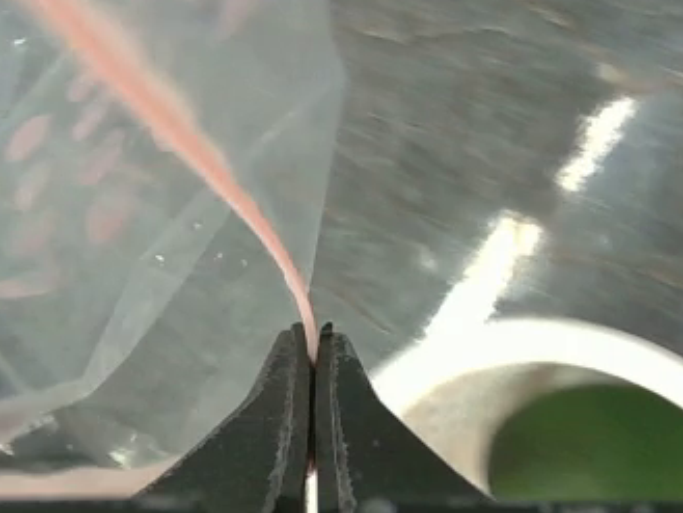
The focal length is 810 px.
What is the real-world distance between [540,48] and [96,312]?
262 mm

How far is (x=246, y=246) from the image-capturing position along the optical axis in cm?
37.0

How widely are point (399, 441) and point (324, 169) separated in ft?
0.830

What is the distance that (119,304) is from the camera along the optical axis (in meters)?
0.414

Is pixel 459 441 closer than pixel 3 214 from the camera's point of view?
Yes

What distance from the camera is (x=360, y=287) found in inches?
13.20

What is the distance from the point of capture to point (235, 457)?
0.089 meters

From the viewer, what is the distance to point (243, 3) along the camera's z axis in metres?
0.352

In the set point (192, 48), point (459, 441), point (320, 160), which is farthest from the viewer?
point (192, 48)

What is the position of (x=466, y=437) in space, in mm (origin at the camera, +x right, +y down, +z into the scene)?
(39, 57, 258)

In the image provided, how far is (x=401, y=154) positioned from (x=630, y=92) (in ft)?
0.290

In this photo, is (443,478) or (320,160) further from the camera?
(320,160)

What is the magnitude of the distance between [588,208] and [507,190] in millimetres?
30

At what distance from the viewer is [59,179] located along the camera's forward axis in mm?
421

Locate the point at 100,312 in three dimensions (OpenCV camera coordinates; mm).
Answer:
(-126, 29, 421)

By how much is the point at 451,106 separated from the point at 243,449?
23.6 centimetres

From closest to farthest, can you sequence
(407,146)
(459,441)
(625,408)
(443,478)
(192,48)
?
1. (443,478)
2. (625,408)
3. (459,441)
4. (407,146)
5. (192,48)

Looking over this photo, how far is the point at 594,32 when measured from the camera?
0.277 metres

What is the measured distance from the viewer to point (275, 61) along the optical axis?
347 mm

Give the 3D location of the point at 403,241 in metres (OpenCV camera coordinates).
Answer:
(0.025, -0.006, 0.323)

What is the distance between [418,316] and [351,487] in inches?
9.64

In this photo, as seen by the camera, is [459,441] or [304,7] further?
[304,7]

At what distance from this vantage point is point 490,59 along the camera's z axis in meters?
0.297
